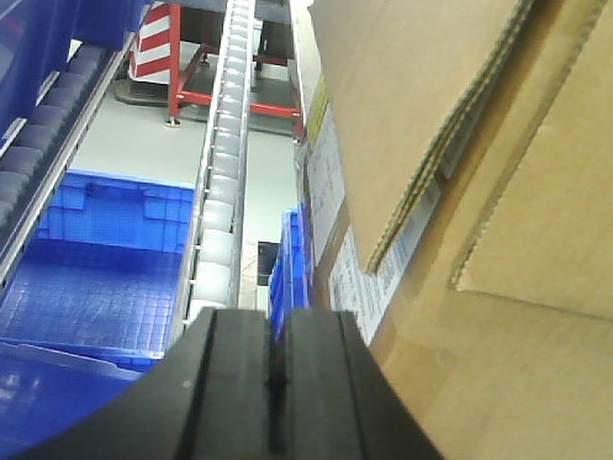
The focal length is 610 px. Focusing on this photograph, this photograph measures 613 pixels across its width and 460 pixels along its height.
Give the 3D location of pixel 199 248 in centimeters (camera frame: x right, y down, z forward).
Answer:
(-7.3, 1.3, 41.0)

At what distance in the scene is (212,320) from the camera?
0.105 meters

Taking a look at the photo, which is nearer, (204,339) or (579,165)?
(204,339)

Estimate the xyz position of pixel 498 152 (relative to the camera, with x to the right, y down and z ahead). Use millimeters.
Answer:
(57, -23, 186)

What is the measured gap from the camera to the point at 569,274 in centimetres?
19.3

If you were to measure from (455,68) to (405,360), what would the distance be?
0.337 ft

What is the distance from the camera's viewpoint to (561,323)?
0.217m

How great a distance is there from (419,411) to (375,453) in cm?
17.5

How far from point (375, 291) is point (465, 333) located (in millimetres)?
47

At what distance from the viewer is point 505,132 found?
0.183 m

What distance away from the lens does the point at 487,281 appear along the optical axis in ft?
0.633

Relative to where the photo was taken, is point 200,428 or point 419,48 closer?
point 200,428

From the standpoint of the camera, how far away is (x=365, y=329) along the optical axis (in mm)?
263

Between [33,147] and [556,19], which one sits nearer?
[556,19]

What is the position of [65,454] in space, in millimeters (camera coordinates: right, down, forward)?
(-25, 24, 64)

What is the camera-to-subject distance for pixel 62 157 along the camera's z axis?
19.36 inches

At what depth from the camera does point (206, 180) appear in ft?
1.648

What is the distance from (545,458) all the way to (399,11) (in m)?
0.199

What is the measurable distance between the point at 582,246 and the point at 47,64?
0.446m

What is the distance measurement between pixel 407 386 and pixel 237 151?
363 millimetres

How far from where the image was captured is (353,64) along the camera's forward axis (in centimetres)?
31.6

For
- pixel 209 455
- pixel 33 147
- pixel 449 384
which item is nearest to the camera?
pixel 209 455

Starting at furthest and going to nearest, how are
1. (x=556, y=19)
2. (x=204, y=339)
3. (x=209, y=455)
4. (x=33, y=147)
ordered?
1. (x=33, y=147)
2. (x=556, y=19)
3. (x=204, y=339)
4. (x=209, y=455)
